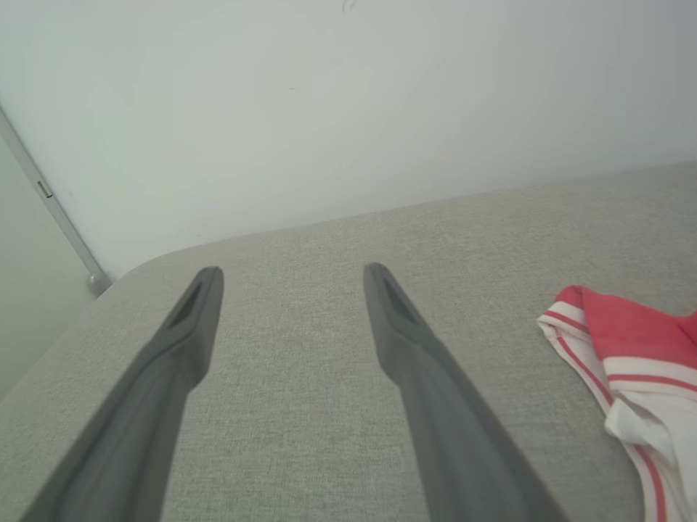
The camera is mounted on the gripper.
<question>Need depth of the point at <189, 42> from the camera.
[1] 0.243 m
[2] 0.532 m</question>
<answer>2</answer>
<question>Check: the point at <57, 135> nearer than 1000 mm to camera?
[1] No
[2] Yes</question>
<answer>2</answer>
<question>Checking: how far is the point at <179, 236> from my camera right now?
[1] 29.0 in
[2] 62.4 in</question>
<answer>1</answer>
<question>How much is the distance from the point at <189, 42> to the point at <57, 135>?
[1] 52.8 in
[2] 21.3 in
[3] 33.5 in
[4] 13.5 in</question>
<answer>4</answer>
